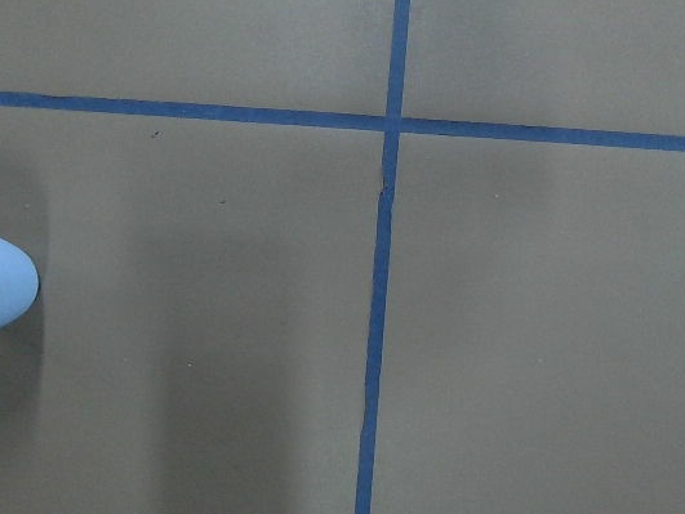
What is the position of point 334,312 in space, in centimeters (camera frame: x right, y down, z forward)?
(-0.5, 3.7, 40.0)

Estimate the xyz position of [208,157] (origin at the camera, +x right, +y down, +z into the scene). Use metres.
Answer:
(-0.090, -0.067, 0.408)

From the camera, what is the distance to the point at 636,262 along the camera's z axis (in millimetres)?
390

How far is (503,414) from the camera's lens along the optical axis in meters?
0.39

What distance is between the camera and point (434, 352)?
15.57 inches

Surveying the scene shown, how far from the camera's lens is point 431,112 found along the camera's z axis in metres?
0.40

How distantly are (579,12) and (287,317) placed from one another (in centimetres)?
28.4

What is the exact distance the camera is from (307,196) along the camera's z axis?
404 millimetres

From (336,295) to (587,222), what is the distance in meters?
0.17

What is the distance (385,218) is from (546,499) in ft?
0.71

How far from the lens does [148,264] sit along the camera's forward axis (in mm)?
408

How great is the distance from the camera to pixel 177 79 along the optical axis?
1.350 feet

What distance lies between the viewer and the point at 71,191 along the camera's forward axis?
1.353 feet

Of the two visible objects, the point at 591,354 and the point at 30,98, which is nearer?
the point at 591,354

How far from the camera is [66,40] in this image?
417 millimetres

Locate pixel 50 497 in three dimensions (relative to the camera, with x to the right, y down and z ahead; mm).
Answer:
(-197, 164, 406)

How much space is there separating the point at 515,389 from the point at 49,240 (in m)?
0.33

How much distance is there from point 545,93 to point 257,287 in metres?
0.23

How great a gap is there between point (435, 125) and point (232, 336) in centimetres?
19.7
